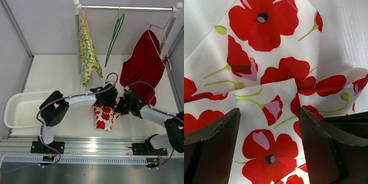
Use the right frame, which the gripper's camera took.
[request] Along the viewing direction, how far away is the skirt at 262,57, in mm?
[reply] 148mm.
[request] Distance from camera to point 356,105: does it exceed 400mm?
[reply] No.
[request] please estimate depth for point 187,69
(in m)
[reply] 0.136m.
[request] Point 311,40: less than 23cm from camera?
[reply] Yes.
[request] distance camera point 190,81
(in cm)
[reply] 13.9cm.
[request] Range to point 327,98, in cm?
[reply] 15.3cm.
